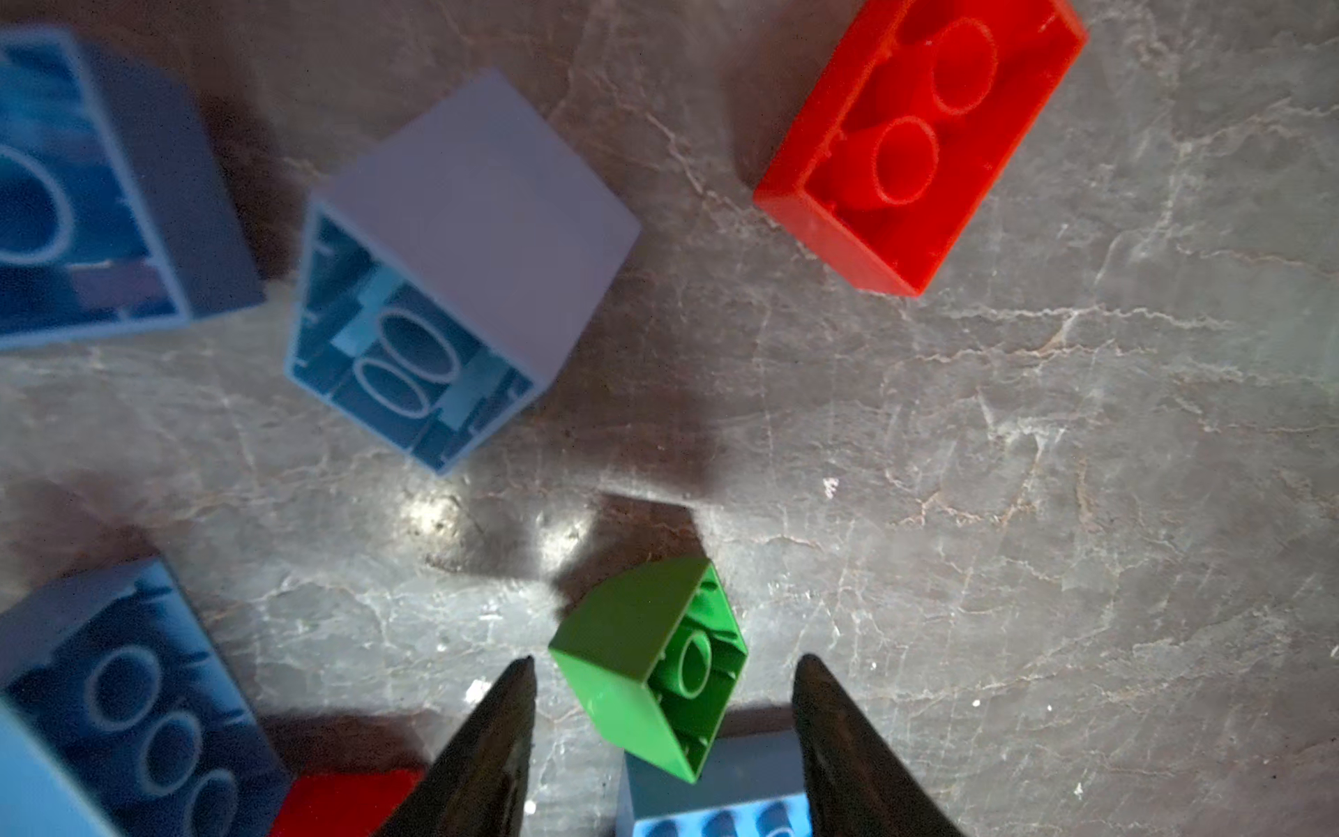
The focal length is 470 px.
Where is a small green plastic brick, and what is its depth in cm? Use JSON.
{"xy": [648, 652], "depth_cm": 9.5}
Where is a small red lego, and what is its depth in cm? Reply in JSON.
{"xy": [936, 85], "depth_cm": 8.4}
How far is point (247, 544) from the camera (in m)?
0.098
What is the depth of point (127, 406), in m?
0.086
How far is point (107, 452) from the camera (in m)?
0.087
